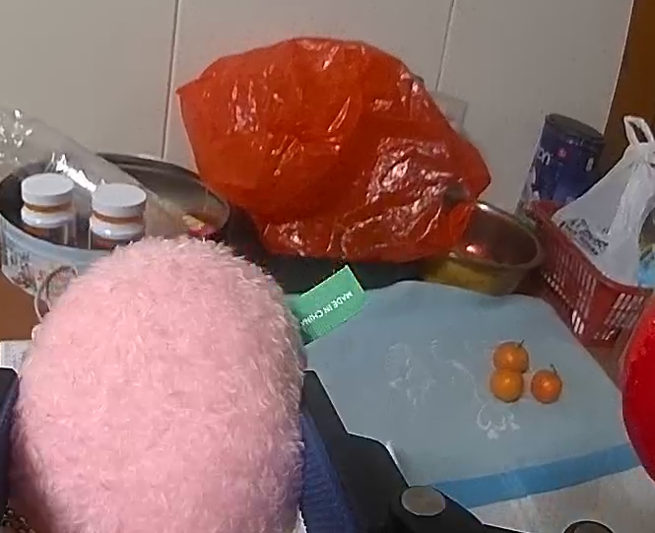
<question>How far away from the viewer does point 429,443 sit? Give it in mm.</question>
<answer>The distance between the camera and point 429,443 comes out to 503 mm.</answer>
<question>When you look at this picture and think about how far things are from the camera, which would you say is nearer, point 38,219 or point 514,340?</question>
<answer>In the depth comparison of point 38,219 and point 514,340, the closer one is point 38,219.</answer>
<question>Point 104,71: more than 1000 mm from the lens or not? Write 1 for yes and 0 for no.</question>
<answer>0</answer>
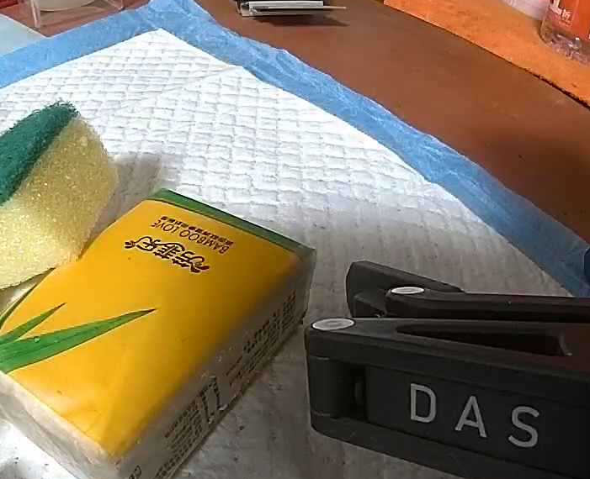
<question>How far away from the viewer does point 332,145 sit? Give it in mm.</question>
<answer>The distance between the camera and point 332,145 comes out to 216 mm.</answer>
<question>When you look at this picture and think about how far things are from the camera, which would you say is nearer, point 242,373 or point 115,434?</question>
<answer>In the depth comparison of point 242,373 and point 115,434, the closer one is point 115,434.</answer>
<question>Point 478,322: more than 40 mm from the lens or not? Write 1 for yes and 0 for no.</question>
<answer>1</answer>
